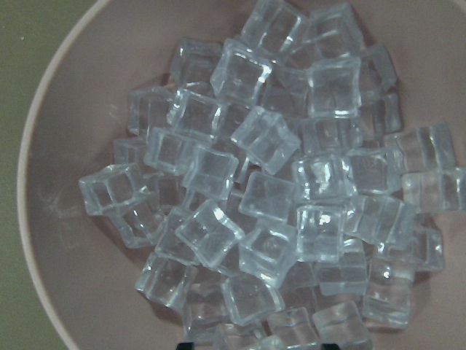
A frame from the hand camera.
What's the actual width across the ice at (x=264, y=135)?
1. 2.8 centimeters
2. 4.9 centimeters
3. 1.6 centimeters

1

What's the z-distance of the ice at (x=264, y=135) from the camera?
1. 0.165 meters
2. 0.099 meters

1

